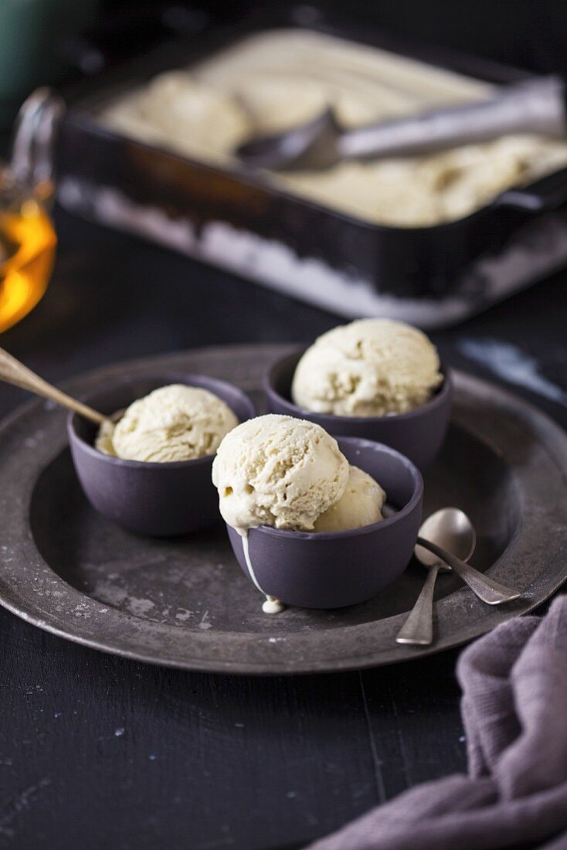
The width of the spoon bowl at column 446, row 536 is 2.6 centimeters.
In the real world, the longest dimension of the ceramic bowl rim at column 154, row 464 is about 7.6 centimeters.
